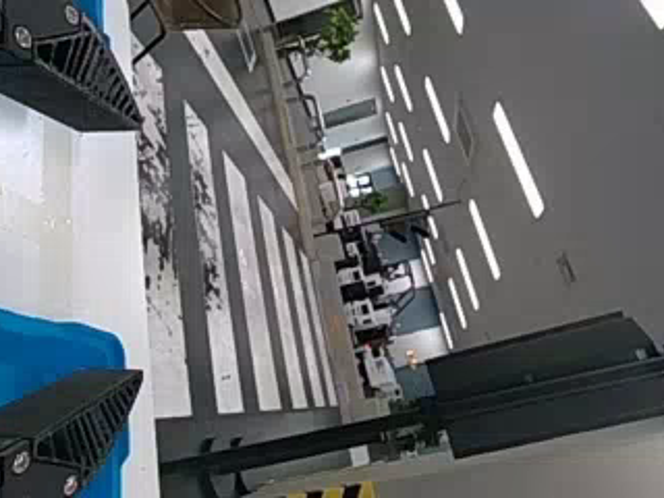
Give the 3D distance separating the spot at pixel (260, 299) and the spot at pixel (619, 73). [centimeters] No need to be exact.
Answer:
302cm
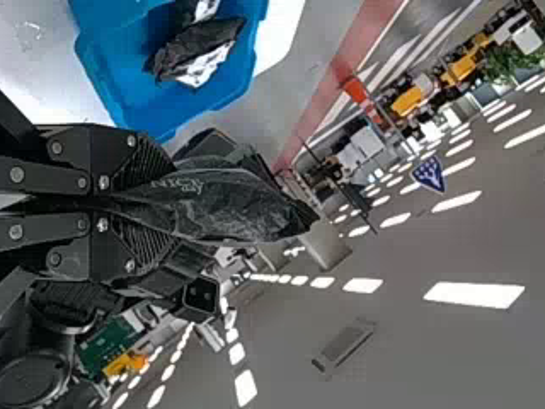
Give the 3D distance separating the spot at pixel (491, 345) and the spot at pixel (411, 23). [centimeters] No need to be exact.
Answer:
386cm
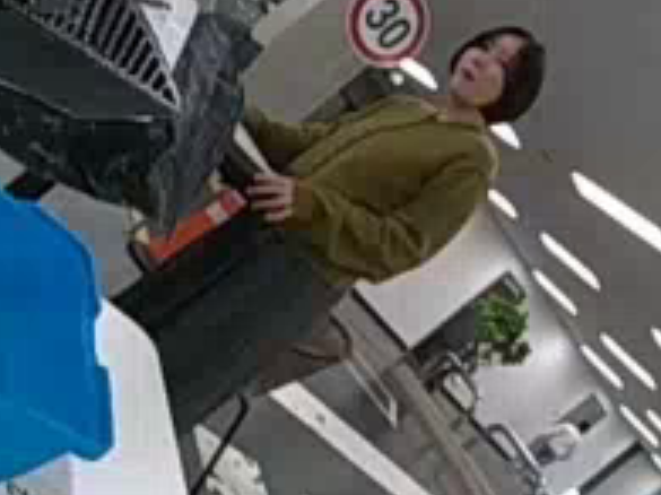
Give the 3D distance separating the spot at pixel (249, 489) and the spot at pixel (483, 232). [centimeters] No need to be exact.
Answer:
663cm
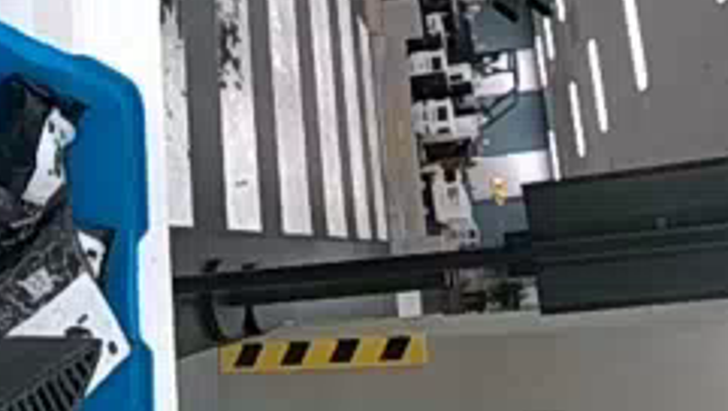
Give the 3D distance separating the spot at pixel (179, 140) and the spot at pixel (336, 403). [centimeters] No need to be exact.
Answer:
113cm
